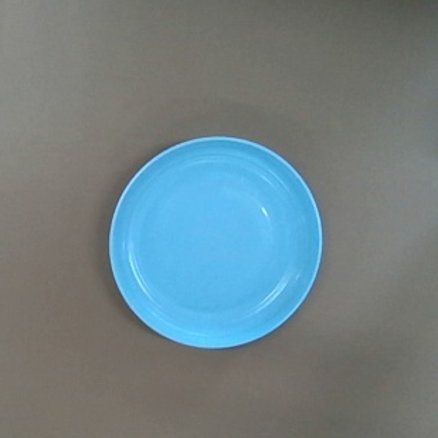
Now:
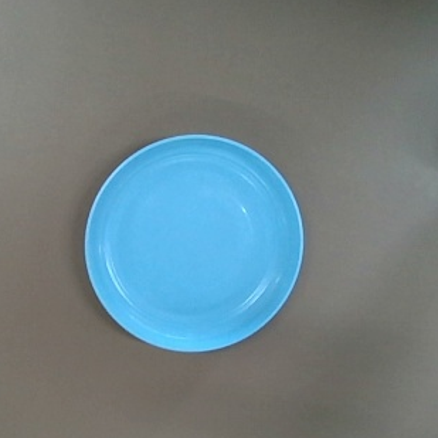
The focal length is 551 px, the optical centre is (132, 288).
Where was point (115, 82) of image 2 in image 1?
[139, 87]
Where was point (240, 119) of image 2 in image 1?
[260, 122]
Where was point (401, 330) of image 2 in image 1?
[420, 329]
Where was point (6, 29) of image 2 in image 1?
[35, 36]
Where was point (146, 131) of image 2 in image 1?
[169, 133]
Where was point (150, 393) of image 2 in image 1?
[172, 389]
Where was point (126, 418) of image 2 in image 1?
[148, 414]
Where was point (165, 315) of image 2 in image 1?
[186, 312]
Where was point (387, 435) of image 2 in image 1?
[406, 433]
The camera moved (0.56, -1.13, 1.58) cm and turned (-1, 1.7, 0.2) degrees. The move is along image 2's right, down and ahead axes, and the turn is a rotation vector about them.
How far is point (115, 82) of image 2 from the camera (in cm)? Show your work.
In image 1: (139, 87)
Lens distortion: small
With the camera's turn undone = (139, 87) rotated by (1, -1.7, -0.2) degrees = (122, 76)
Disparity in x = 122 - 115 = 7 px, too small to triangulate
Estimated depth ~ 49.5 cm
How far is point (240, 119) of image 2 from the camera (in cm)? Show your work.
In image 1: (260, 122)
Lens distortion: small
With the camera's turn undone = (260, 122) rotated by (1, -1.7, -0.2) degrees = (243, 112)
Disparity in y = 112 - 119 = -7 px, too small to triangulate
Estimated depth ~ 50.2 cm
